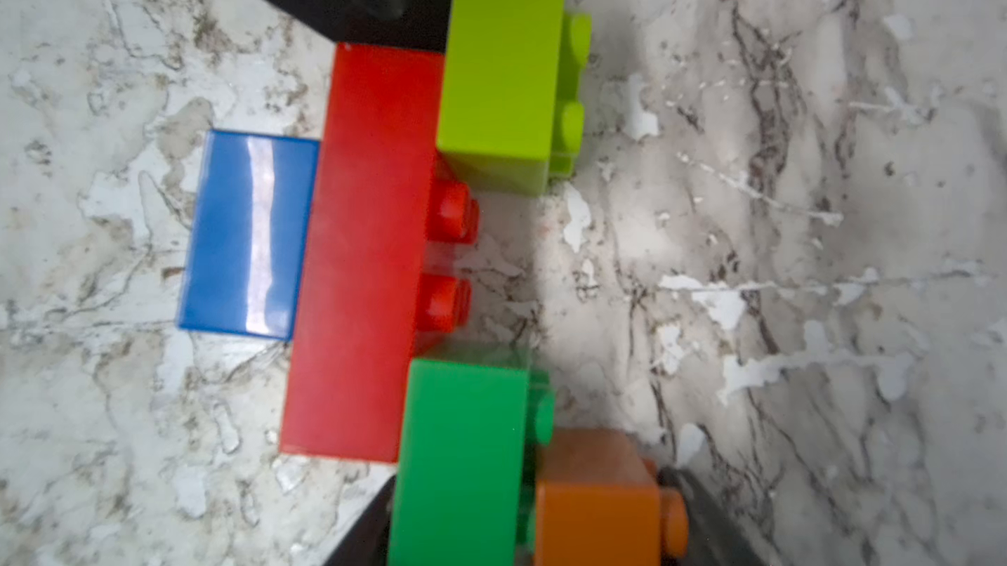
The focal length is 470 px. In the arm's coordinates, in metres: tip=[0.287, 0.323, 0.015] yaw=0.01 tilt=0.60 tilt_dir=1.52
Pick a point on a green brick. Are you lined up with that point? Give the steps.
Green brick: at (512, 116)
Going straight down, the gripper lands at: (531, 503)
Offset right in the picture ≈ -0.004 m
Offset up in the picture ≈ 0.067 m
Picture right, in the arm's axes = (cos(yaw), sin(yaw)) = (cos(0.01), sin(0.01)) = (1.000, 0.010)
Picture up, in the arm's axes = (-sin(yaw), cos(yaw)) = (-0.010, 1.000)
Move = offset right · picture right + offset up · picture up = -0.004 · (1.000, 0.010) + 0.067 · (-0.010, 1.000) = (-0.005, 0.067) m
Goal = tip + move = (0.287, 0.323) + (-0.005, 0.067) = (0.282, 0.390) m
Length of the move = √((-0.005)² + 0.067²) = 0.067 m
Lined up (within 0.02 m)? 0.067 ≥ 0.02, so no
